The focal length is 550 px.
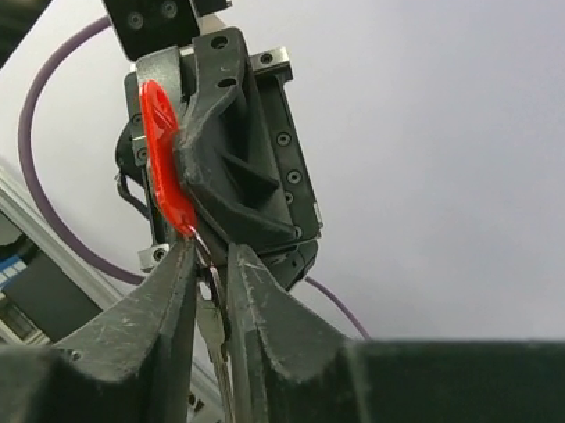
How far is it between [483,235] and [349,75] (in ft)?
0.929

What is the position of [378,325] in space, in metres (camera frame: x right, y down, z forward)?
(0.135, 0.162, 0.809)

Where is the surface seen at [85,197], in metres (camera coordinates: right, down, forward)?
(-0.291, -0.020, 0.781)

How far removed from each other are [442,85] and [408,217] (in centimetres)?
18.1

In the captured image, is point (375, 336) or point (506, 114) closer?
point (506, 114)

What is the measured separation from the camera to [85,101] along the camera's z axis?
0.752m

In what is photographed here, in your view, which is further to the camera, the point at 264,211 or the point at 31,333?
the point at 31,333

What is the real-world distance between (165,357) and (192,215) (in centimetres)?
8.7

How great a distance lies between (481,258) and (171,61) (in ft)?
2.099

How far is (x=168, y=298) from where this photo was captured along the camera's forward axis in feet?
0.328

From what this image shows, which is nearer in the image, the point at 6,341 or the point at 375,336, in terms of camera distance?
the point at 375,336

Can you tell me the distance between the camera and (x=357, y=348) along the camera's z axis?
35 mm

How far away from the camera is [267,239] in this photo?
200mm

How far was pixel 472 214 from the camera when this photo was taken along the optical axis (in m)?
0.769

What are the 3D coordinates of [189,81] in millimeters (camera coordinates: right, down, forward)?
(-41, -58, 238)

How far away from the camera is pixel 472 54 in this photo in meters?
0.725

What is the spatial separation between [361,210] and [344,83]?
174mm

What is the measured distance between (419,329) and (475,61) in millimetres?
374

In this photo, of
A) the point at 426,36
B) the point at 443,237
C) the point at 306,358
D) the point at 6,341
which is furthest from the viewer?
the point at 6,341

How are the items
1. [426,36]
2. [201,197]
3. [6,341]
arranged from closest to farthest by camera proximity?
[201,197], [426,36], [6,341]

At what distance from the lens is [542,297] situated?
2.586ft

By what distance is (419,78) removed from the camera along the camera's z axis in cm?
73.4

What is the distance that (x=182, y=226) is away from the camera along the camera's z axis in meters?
0.154
